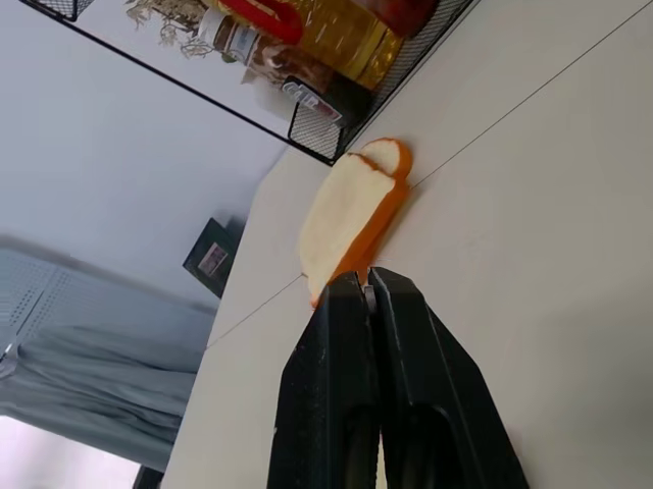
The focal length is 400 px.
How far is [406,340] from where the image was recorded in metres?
0.068

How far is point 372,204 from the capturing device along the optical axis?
0.286 metres

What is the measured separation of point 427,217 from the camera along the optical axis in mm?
258

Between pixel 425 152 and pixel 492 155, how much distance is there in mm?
76

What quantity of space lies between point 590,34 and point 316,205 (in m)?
0.250

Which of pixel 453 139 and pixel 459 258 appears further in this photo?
pixel 453 139

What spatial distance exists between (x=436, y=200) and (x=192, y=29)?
42.8 cm

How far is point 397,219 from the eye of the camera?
29.1cm

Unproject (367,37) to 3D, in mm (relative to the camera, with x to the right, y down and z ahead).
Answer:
(49, -222, 424)

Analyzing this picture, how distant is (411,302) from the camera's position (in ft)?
0.252

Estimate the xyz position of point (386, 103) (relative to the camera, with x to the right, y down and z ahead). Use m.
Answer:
(0.066, -0.145, 0.410)

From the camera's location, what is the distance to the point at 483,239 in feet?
0.660

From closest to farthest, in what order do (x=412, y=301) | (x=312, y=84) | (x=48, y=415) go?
1. (x=412, y=301)
2. (x=312, y=84)
3. (x=48, y=415)

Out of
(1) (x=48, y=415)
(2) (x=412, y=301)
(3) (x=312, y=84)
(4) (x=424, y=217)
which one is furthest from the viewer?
(1) (x=48, y=415)

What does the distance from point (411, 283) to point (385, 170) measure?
235mm

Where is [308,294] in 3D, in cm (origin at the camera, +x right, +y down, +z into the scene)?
(-1.3, 4.8, 39.1)

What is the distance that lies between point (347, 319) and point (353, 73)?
0.415 m

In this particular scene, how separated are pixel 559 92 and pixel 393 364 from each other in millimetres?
194

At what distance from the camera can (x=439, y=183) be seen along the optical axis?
0.261 metres

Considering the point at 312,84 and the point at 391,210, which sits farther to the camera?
the point at 312,84

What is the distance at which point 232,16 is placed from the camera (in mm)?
417

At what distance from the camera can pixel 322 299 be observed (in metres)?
0.081

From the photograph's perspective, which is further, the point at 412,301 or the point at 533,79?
the point at 533,79
